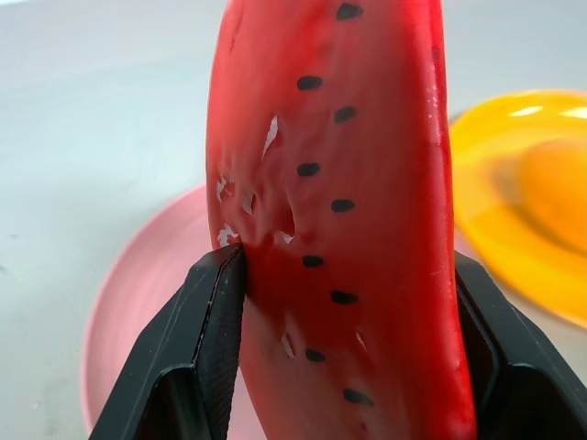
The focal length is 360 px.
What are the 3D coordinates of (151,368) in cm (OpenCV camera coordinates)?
(-2.4, 2.5, 6.1)

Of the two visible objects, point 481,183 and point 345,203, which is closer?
point 345,203

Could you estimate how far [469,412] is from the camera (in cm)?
6.0

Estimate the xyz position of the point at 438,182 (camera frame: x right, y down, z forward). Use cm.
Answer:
(2.3, -0.6, 5.7)

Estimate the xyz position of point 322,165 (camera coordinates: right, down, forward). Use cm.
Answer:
(0.6, -1.1, 7.1)

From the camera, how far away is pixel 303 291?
80mm

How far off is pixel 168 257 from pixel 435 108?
0.610 ft

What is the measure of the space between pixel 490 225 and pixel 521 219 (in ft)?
0.069

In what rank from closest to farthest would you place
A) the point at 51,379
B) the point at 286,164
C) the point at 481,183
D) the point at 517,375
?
1. the point at 517,375
2. the point at 286,164
3. the point at 51,379
4. the point at 481,183

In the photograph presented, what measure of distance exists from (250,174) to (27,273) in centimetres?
19.5

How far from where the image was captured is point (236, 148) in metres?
0.097

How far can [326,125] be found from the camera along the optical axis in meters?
0.069

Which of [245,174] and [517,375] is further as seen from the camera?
[245,174]

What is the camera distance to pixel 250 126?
0.089 metres

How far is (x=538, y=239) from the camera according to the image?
220 millimetres

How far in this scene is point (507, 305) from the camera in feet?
0.226

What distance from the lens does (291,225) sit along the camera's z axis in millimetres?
81

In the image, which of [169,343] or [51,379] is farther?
[51,379]

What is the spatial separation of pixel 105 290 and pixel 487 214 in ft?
0.768

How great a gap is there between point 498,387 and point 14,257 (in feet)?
0.860

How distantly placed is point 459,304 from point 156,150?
0.260m

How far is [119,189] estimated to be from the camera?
0.834 feet

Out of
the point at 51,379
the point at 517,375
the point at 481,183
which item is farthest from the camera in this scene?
the point at 481,183
